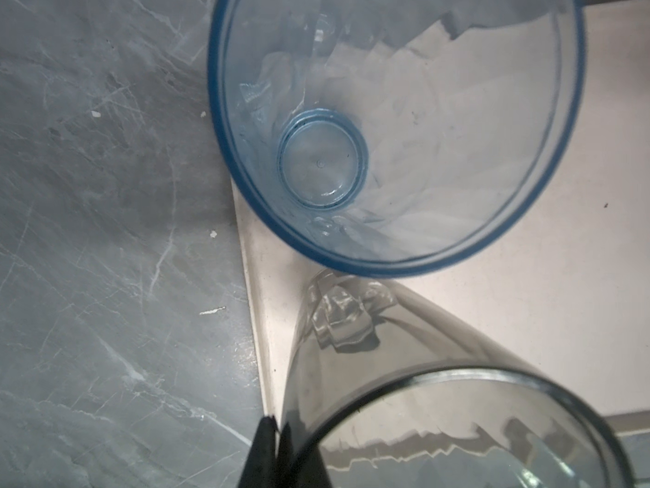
Checking: how far is the point at (x=41, y=390) from my camera right now? I need it in cm.

Around 20.3 centimetres.

How far does the camera sit from the point at (x=50, y=278)? I need it in cm.

Approximately 19.6 centimetres.

What depth would a depth sensor at the camera report for the point at (x=150, y=0)? I need it in cm.

About 18.8 centimetres from the camera.

Does the point at (x=27, y=14) sit beyond the 40 centimetres mark from the camera? True or false?

False

What's the z-distance of the point at (x=627, y=137) from the camera? I need it in cm.

Roughly 23.6 centimetres.

From this vantage point, how far off is the point at (x=6, y=16)? I need it in cm.

Maybe 17.6 centimetres.

